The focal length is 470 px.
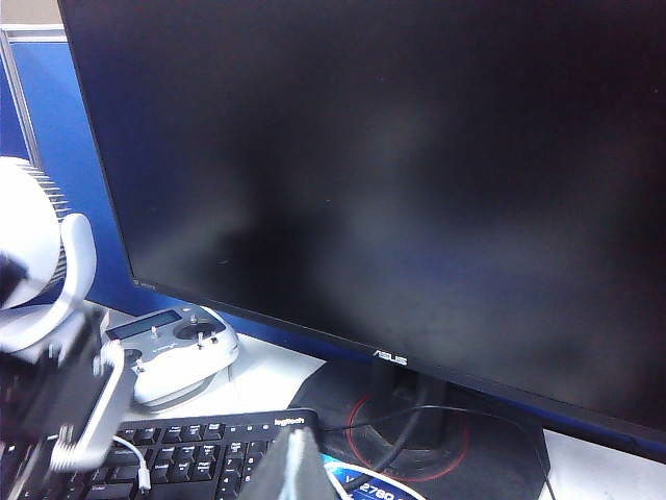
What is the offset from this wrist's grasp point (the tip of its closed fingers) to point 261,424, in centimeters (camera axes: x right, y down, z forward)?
(-6.7, 13.5, 36.8)

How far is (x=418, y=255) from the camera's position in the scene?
33.8cm

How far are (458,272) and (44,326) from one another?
0.594 m

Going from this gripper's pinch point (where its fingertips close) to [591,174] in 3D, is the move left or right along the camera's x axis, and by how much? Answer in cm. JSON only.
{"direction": "right", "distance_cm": 14.9}

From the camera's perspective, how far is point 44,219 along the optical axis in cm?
58.9

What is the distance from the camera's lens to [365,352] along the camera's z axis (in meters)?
0.403

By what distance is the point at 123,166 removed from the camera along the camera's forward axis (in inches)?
18.00

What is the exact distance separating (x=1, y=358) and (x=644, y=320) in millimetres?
422

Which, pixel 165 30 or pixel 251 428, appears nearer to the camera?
pixel 165 30

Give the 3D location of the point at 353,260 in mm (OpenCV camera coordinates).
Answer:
(11, 10, 369)

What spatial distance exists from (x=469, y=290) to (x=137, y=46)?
0.323 m

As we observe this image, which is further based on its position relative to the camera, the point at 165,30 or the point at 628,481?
the point at 628,481

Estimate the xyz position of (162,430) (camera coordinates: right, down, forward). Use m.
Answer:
(-0.171, 0.177, 0.463)

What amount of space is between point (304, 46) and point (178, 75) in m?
0.122

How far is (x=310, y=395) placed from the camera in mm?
533

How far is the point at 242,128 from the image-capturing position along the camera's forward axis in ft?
1.205

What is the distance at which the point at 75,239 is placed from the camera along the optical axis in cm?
62.5

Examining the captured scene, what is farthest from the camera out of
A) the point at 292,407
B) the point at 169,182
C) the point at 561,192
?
the point at 292,407

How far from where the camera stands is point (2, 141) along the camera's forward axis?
0.738m

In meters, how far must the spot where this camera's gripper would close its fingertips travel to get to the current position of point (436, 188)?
0.239

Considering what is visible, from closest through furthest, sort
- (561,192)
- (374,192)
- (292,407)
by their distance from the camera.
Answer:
1. (561,192)
2. (374,192)
3. (292,407)

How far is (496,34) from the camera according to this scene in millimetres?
258

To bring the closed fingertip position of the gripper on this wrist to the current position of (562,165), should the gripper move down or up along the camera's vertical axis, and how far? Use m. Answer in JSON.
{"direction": "up", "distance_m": 0.084}

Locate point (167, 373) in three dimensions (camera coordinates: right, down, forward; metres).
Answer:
(-0.189, 0.137, 0.521)

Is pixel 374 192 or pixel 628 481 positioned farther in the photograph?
pixel 628 481

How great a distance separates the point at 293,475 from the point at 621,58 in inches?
9.96

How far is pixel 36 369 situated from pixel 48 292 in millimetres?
386
